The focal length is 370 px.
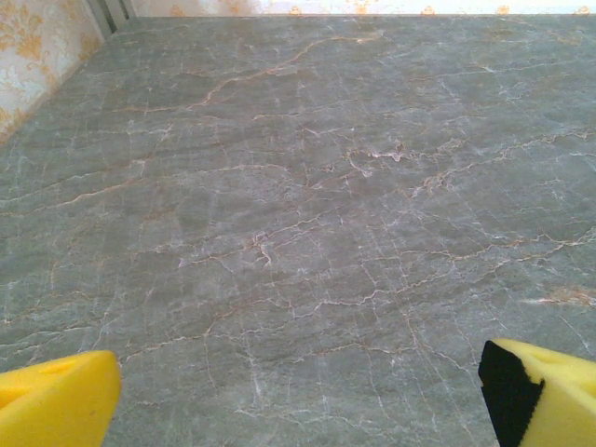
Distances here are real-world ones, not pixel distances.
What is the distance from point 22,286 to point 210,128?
0.518 ft

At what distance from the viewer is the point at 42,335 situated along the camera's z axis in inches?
7.10

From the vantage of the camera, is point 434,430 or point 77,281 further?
point 77,281

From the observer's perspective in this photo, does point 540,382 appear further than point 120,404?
No

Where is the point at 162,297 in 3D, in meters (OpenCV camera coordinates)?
(-0.068, 0.038, 0.189)

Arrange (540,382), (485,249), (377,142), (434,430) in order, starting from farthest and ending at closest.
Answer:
(377,142) → (485,249) → (434,430) → (540,382)

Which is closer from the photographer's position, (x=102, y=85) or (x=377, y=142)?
(x=377, y=142)

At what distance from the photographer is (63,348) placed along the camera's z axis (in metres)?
0.175

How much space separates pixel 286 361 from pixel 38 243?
0.167 meters

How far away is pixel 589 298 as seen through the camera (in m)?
0.172

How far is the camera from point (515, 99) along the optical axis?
272 millimetres

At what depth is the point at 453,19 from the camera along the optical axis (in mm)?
362

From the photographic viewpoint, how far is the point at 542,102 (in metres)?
0.267

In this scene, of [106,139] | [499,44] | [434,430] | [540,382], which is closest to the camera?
[540,382]

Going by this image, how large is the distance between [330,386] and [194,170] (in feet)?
0.536

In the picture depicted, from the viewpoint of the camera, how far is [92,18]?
1.375ft

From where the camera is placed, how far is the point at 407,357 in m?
0.161

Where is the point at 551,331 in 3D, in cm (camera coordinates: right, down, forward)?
(11.6, 4.8, 16.3)

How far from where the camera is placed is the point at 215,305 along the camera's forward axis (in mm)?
184

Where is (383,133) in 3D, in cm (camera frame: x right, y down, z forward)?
(6.3, -6.4, 25.8)

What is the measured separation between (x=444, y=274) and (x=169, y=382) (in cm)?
14.2

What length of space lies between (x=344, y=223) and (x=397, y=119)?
0.345 ft

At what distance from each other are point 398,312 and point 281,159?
12.7 centimetres
